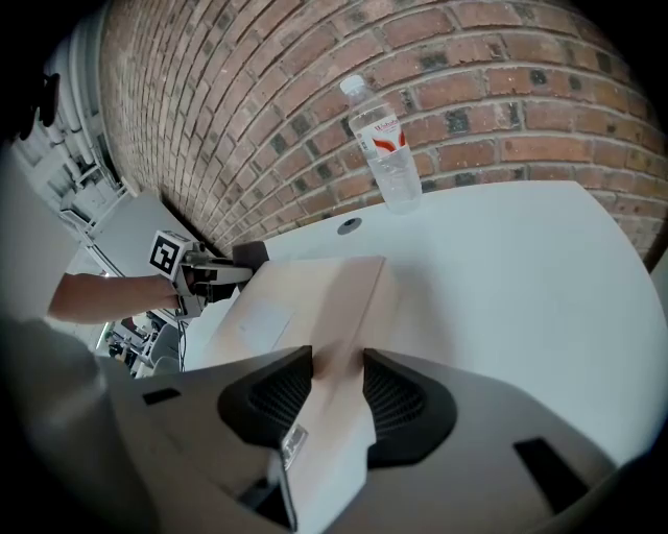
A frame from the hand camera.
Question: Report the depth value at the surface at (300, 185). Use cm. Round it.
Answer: About 39 cm.

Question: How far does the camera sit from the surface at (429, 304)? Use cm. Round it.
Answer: About 15 cm.

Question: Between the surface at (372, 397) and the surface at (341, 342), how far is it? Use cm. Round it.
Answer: About 4 cm.

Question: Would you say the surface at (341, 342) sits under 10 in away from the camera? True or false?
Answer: True.

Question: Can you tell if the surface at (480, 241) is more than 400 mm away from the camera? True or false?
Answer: False.

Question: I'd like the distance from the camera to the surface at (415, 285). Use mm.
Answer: About 169 mm.

